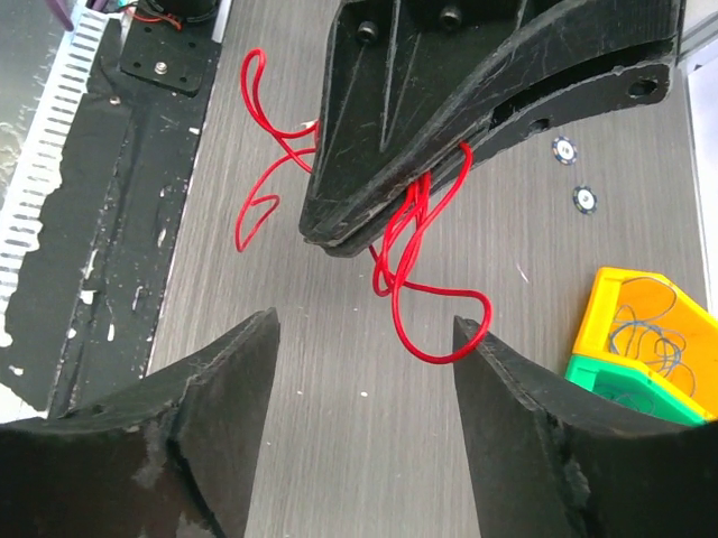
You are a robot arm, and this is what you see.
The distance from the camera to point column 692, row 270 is 68.1 cm.
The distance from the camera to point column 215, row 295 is 43.0 cm.
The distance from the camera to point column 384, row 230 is 16.4 cm.
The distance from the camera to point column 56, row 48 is 42.9 cm.
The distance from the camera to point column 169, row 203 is 43.5 cm.
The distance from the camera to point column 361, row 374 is 46.1 cm.
